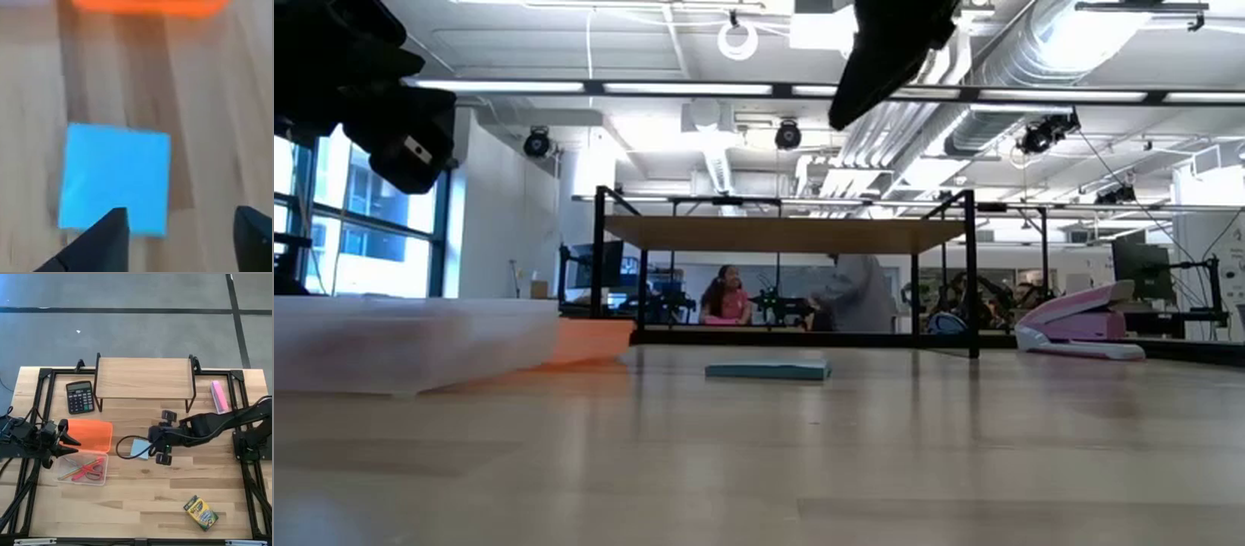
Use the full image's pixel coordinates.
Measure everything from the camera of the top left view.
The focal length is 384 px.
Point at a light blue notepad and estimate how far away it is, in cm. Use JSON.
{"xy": [115, 175], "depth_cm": 27.9}
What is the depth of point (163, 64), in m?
0.31
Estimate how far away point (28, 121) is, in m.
0.28
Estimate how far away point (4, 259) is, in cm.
25.6
